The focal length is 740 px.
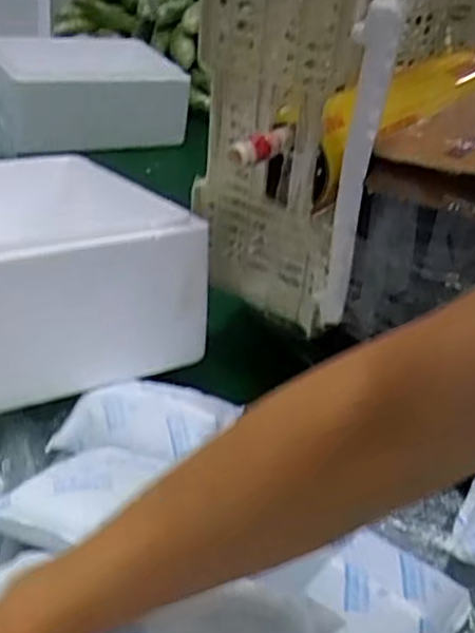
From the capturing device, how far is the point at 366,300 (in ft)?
2.20

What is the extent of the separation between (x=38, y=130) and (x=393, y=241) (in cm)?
95.2

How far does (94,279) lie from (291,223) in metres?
0.19

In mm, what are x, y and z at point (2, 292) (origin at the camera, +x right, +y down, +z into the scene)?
(-195, -20, 624)

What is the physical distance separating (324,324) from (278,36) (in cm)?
27.1

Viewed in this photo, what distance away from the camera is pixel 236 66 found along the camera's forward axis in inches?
26.73

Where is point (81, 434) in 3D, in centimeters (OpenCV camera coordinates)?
(-13.6, 10.3, 65.1)

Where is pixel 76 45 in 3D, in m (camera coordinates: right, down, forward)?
(-0.316, -0.532, 1.468)

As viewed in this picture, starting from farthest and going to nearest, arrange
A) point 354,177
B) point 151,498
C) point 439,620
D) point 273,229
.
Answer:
point 273,229 → point 354,177 → point 439,620 → point 151,498

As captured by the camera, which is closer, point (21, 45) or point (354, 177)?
point (354, 177)

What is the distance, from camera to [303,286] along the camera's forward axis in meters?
0.72

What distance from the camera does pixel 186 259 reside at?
692 mm

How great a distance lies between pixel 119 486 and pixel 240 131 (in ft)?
1.21

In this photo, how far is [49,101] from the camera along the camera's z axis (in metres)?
1.38

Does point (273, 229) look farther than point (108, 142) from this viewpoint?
No

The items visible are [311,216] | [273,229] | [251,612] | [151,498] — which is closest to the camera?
[151,498]

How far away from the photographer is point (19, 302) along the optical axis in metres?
0.64

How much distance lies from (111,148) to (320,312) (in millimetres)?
939

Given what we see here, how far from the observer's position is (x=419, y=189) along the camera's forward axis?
591 millimetres

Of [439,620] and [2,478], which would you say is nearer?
[439,620]

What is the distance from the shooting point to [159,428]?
64.8 centimetres

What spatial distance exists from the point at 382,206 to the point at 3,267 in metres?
0.32

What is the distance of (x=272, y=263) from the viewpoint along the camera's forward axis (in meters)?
0.73
